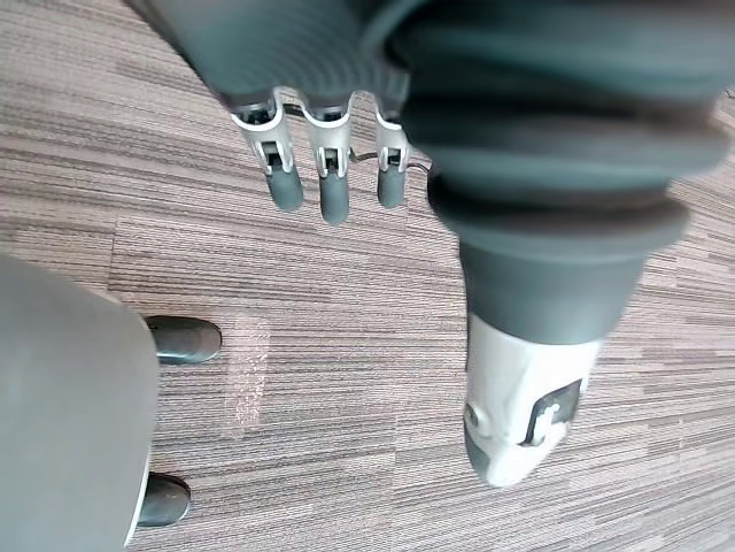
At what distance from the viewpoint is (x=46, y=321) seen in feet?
0.502

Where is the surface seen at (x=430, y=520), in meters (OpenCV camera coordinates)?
(0.103, 0.450, 0.662)

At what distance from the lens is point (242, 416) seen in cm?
55.0

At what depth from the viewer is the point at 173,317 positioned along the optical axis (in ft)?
1.684

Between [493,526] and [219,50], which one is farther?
[493,526]

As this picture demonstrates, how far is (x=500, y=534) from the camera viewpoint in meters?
0.722

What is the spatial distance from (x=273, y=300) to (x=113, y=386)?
0.403 meters

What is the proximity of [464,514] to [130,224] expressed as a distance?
784 millimetres

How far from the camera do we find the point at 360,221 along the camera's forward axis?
641 millimetres

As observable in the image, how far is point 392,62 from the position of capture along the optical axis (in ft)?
0.220

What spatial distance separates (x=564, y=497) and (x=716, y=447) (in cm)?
71.7

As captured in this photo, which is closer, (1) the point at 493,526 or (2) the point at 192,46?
(2) the point at 192,46

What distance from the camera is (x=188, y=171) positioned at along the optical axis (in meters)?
0.527

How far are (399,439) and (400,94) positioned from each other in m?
0.671

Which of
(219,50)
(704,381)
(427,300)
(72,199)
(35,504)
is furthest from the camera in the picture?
(704,381)

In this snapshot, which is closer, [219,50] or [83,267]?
[219,50]

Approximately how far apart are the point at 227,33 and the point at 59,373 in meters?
0.163

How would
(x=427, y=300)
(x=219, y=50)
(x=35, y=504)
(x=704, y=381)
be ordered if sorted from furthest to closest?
(x=704, y=381)
(x=427, y=300)
(x=35, y=504)
(x=219, y=50)

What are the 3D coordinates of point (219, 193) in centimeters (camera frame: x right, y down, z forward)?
(-24.6, -14.4, 54.5)

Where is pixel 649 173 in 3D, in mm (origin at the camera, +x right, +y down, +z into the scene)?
(38, -16, 48)

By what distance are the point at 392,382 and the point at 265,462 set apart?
0.823 feet

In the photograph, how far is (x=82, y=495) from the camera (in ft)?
0.484

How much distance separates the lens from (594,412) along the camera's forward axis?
2.813 ft
